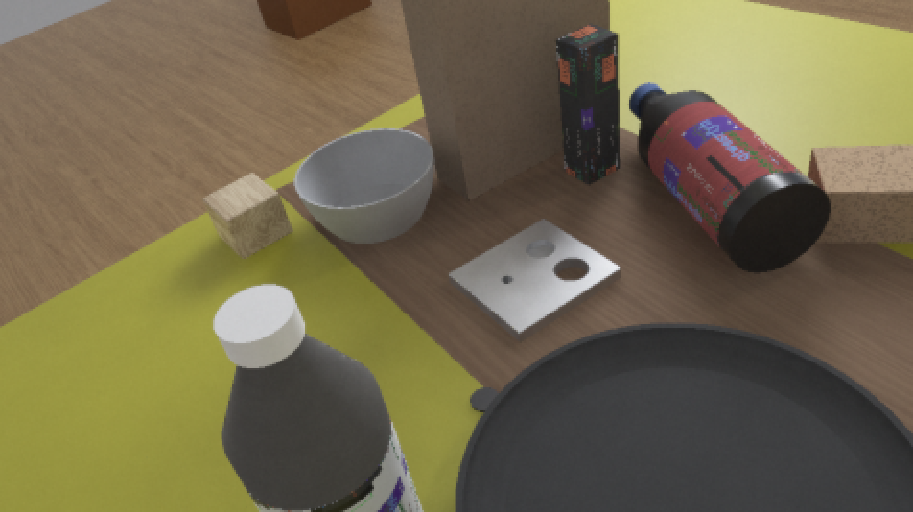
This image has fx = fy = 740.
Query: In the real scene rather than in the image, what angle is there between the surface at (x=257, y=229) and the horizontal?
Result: 90°
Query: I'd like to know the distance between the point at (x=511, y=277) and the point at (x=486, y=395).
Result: 4.1 in
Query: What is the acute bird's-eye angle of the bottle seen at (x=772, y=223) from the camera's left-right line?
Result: 75°
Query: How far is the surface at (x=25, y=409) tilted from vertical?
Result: 90°
